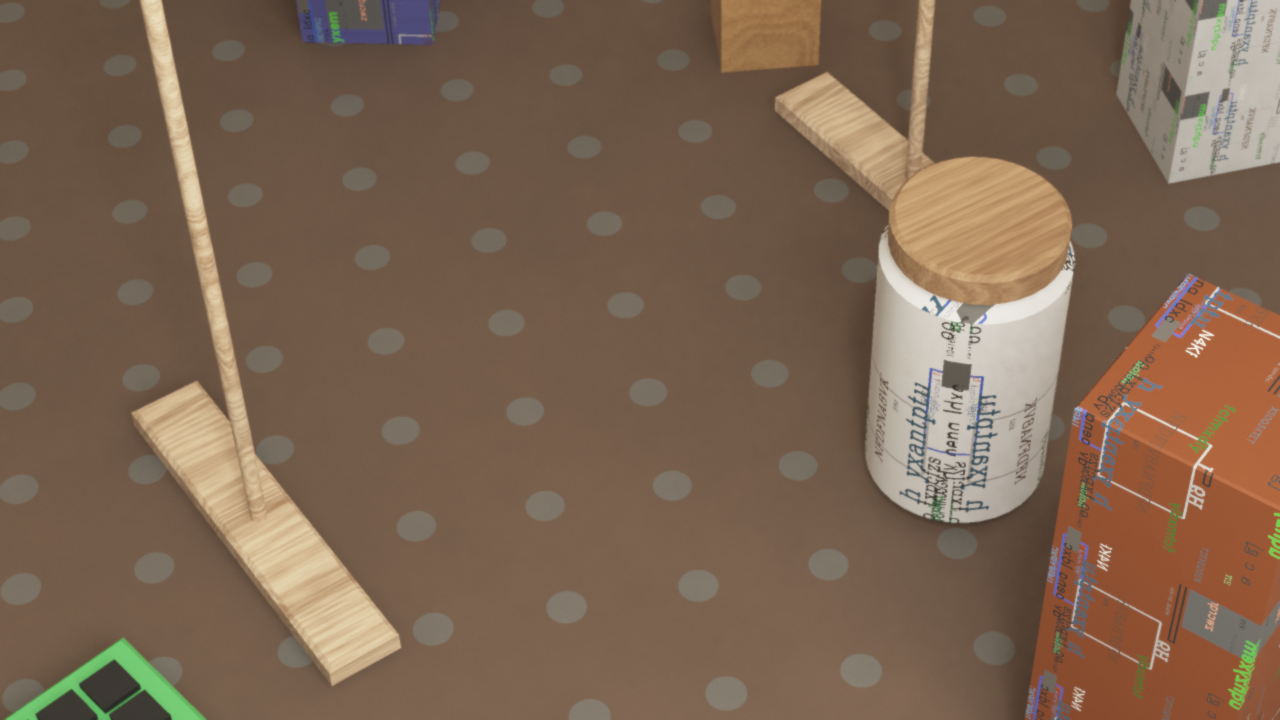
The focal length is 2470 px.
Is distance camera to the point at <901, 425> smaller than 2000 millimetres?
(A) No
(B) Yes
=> (B) Yes
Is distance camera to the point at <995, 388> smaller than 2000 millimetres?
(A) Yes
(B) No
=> (A) Yes
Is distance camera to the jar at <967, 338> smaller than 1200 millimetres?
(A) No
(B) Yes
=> (B) Yes
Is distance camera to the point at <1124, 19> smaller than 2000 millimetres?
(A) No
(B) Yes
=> (B) Yes
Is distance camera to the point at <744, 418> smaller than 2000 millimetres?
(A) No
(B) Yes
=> (B) Yes
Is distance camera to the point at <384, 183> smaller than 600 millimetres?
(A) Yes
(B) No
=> (B) No
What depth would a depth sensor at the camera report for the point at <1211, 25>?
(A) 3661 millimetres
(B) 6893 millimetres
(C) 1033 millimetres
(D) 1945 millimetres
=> (C) 1033 millimetres
